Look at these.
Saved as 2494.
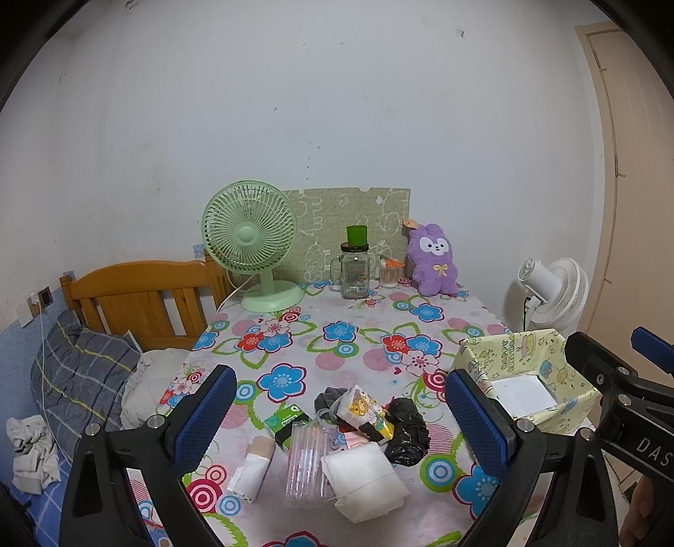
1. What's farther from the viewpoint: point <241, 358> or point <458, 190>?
point <458, 190>
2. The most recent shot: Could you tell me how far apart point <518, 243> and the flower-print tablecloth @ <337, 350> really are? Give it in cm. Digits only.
80.6
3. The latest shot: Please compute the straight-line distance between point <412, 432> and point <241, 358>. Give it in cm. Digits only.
34.4
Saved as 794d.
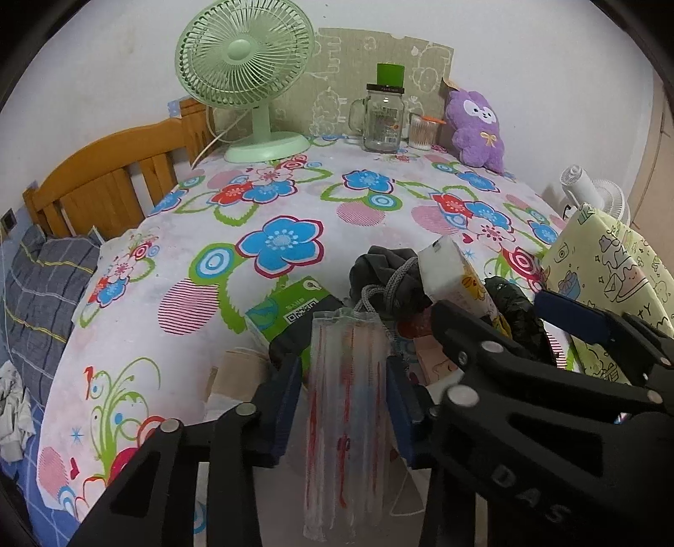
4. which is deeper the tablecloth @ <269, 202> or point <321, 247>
tablecloth @ <269, 202>
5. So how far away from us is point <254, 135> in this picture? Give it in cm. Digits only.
42.0
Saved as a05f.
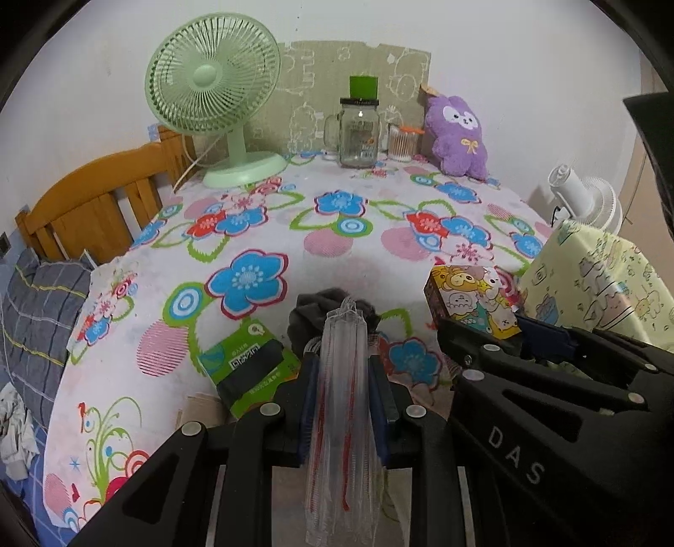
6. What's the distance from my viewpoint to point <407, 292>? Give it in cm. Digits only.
23.1
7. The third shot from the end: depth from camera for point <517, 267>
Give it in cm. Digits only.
84.3
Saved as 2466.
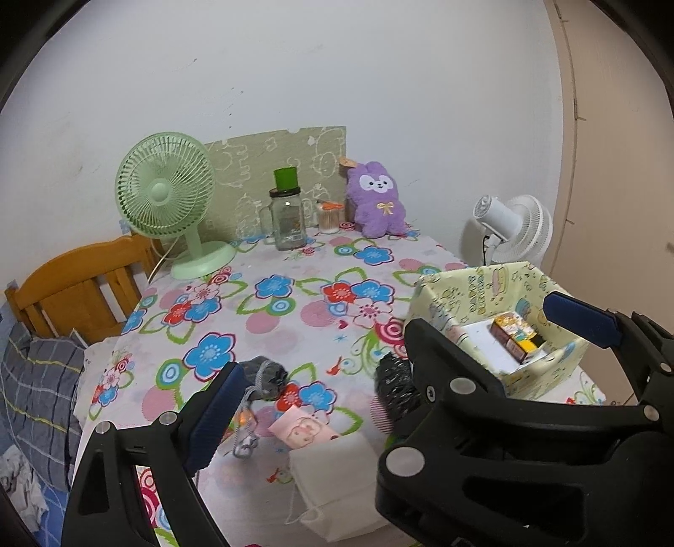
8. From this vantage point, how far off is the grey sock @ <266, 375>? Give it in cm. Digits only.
25.5
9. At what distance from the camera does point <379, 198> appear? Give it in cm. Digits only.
61.0
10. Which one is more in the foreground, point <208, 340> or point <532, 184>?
point <208, 340>
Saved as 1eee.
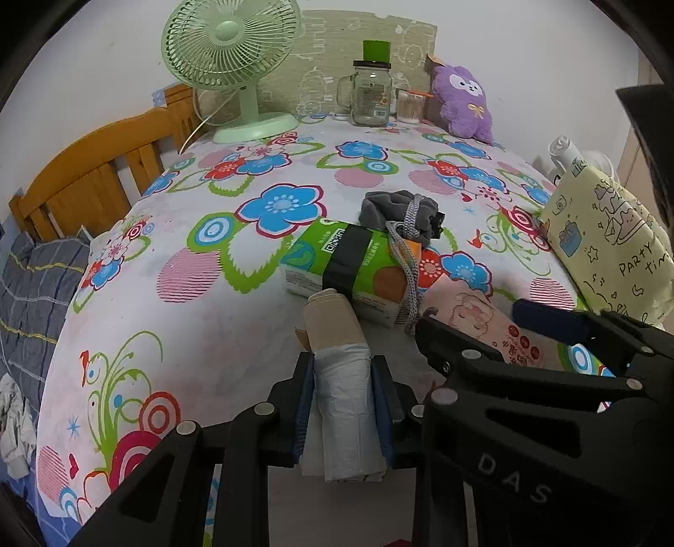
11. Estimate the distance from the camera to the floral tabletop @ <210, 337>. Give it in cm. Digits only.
14.0
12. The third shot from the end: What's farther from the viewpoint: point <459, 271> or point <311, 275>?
point <311, 275>
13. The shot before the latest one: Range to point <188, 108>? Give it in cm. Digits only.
44.9
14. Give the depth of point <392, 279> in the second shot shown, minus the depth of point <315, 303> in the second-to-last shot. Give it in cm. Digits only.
-25.6
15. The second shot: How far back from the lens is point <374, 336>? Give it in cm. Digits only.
11.7
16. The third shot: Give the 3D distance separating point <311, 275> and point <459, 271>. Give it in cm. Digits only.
13.9
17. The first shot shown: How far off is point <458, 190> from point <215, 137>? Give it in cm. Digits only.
77.2
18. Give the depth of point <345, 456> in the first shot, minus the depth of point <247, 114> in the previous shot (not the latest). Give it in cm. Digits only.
-26.3
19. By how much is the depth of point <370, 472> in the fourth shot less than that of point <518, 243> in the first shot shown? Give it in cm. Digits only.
61.9
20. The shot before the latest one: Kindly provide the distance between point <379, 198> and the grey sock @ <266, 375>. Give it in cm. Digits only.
51.3
